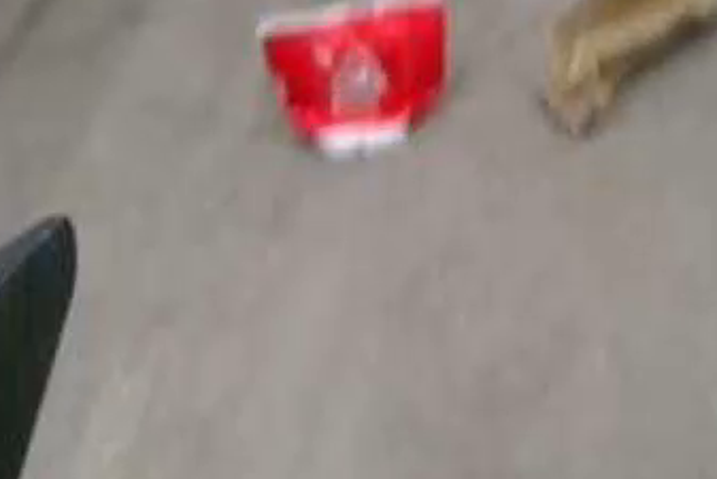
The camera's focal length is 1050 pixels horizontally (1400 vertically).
[request] Longest side of the red-and-white snack bag at column 360, row 64 — how long? Tell me briefly.
[reply] 14.4 cm or so.
